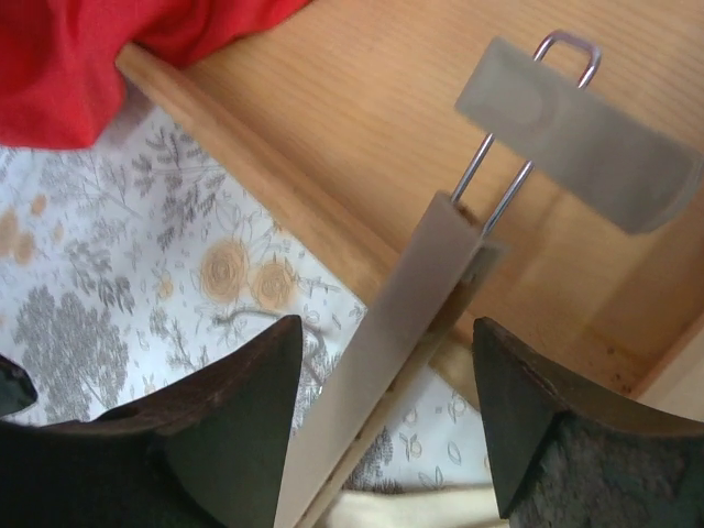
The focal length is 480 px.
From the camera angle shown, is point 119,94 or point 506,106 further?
point 119,94

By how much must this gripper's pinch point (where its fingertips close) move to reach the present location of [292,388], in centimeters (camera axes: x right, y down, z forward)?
(-2.7, 1.4, -2.0)

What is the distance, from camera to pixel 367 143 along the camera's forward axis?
0.244 meters

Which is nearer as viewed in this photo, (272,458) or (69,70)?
(272,458)

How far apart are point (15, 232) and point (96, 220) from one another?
119 mm

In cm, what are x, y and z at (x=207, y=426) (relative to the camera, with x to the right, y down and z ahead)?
(-2.2, 2.4, 7.3)

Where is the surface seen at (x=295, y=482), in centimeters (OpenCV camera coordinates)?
(-2.2, 8.6, 18.8)

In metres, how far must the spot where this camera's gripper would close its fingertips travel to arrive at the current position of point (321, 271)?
0.108

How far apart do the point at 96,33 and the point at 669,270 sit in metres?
0.335

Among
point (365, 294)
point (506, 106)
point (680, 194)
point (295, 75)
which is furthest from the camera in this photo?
point (295, 75)

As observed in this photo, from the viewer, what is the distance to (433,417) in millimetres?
208

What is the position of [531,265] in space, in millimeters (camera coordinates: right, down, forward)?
(74, 1, 190)

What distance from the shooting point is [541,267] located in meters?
0.188

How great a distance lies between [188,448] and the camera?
0.216 ft

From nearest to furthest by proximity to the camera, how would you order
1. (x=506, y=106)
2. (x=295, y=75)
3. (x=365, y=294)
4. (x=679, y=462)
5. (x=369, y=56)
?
(x=679, y=462)
(x=506, y=106)
(x=365, y=294)
(x=369, y=56)
(x=295, y=75)

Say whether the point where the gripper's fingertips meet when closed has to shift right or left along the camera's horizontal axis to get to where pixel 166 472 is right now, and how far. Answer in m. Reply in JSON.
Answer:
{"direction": "left", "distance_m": 0.034}

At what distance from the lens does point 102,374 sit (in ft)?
1.113

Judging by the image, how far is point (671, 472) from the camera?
0.045 m

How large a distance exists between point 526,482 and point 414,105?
0.190 metres

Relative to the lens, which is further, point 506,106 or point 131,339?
point 131,339

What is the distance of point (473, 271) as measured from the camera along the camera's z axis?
0.429 ft

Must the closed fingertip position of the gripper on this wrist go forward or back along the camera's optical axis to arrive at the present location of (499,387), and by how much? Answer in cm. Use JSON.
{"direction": "back", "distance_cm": 4.4}

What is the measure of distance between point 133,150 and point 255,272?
15.9 cm

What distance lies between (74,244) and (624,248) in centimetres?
38.0

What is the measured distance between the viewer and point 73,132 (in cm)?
34.6

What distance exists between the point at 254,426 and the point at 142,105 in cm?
33.3

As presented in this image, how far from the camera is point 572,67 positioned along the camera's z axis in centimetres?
19.4
